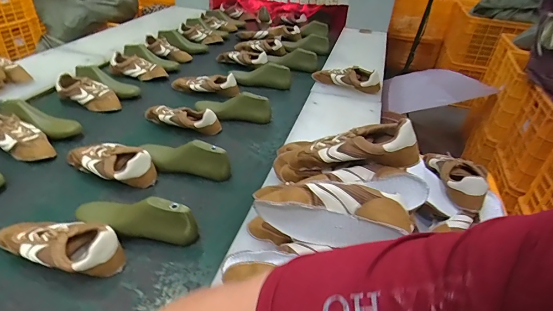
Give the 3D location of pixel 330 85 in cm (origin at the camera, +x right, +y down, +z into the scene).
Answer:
(19.6, -25.2, 124.5)

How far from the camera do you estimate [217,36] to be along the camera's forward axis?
1.779 meters

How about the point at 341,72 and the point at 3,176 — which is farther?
the point at 341,72

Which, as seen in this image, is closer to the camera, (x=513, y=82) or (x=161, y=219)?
(x=161, y=219)

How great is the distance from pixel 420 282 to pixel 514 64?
241.3 centimetres

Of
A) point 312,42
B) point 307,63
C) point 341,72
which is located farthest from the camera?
point 312,42

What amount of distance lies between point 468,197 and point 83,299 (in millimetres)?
790

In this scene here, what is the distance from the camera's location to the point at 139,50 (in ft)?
4.619

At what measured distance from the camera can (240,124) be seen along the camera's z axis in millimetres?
1086

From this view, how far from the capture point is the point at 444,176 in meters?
0.830

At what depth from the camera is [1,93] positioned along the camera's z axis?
109.0cm

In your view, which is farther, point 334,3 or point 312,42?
point 334,3

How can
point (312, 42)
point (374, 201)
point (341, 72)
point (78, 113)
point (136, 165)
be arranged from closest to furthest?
point (374, 201)
point (136, 165)
point (78, 113)
point (341, 72)
point (312, 42)

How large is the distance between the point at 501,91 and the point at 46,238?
2226 millimetres

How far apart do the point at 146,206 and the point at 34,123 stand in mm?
534

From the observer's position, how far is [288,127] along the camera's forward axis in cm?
111.1

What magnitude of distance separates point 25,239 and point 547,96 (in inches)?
70.58

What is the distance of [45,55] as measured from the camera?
4.354ft

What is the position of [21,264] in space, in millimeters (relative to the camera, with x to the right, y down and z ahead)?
(-453, 194, 613)

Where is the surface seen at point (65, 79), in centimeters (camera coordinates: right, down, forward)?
(-68.6, -24.6, 112.4)

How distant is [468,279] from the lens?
17.9cm

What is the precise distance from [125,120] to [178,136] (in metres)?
0.216

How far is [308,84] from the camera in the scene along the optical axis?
51.68 inches
